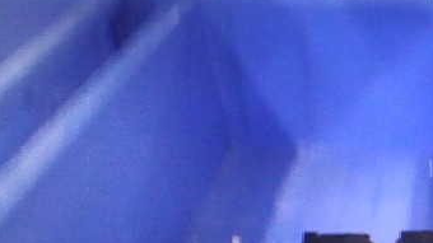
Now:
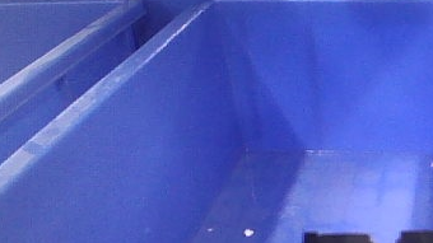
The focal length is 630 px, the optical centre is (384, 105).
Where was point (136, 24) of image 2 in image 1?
[112, 16]
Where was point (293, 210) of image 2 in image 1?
[284, 222]
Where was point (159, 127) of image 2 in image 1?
[138, 149]
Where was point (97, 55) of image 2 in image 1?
[69, 59]
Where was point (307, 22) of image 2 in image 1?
[299, 19]
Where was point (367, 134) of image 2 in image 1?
[363, 134]
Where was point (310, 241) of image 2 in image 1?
on the gripper
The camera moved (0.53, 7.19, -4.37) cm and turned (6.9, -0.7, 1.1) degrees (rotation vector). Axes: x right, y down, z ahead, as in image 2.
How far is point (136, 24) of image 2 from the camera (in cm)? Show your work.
Same point in image 1: (112, 16)
Lens distortion: small
Corrected for the turn = (112, 16) rotated by (-6.9, 0.7, -1.1) degrees = (123, 98)
Shift in y = 98 - 24 = 74 px
Pixels from centre = 98 - 105 = -7 px
Depth = (focal length * move down - pixels from centre * move ahead) / shift = (630 * 7.19 - (-7) * (-4.37)) / 74 = (4529.7 - 30.59) / 74 = 4499.11 / 74 = 60.8 cm
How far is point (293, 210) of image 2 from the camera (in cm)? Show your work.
Same point in image 1: (284, 222)
Lens distortion: small
Corrected for the turn = (284, 222) rotated by (-6.9, 0.7, -1.1) degrees = (292, 304)
Shift in y = 304 - 210 = 94 px
Pixels from centre = 304 - 105 = 199 px
Depth = (focal length * move down - pixels from centre * move ahead) / shift = (630 * 7.19 - 199 * (-4.37)) / 94 = (4529.7 - (-869.63)) / 94 = 5399.33 / 94 = 57.4 cm
